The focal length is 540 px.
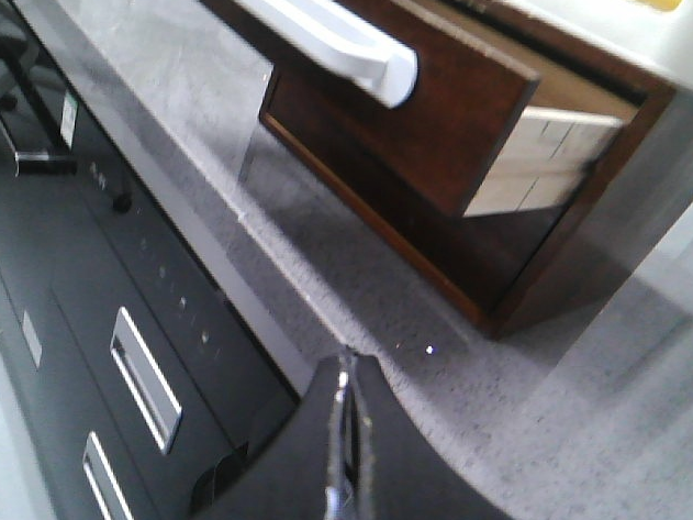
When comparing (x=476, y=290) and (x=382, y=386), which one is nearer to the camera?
(x=382, y=386)

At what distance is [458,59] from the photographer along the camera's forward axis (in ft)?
0.845

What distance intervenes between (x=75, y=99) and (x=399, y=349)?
520mm

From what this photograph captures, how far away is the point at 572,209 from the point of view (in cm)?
34.9

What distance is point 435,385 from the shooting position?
1.119 feet

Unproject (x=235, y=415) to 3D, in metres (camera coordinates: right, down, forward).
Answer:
(-0.093, 0.130, 0.457)

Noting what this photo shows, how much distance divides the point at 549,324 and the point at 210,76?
463 millimetres

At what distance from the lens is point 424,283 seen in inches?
17.11

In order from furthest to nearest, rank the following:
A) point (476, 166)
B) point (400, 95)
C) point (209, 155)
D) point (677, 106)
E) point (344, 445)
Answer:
point (209, 155) → point (677, 106) → point (400, 95) → point (476, 166) → point (344, 445)

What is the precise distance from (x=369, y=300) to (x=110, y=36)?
0.466 meters

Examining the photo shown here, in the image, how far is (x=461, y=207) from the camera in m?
0.273

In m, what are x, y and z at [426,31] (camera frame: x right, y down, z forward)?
(0.040, -0.114, 0.268)

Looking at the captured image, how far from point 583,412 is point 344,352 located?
17.9cm

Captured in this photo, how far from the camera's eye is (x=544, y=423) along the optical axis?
0.353 m

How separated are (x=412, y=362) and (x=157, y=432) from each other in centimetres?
36.5

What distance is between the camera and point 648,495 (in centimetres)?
33.6

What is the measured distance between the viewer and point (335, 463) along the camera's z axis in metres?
0.075

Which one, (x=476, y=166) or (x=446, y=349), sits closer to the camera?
(x=476, y=166)

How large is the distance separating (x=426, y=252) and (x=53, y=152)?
0.558 m

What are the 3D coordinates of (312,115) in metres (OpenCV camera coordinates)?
(-0.033, -0.140, 0.521)

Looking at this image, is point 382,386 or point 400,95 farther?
point 400,95

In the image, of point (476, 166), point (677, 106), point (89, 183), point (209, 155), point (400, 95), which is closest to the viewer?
point (476, 166)

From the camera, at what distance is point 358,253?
0.433 metres
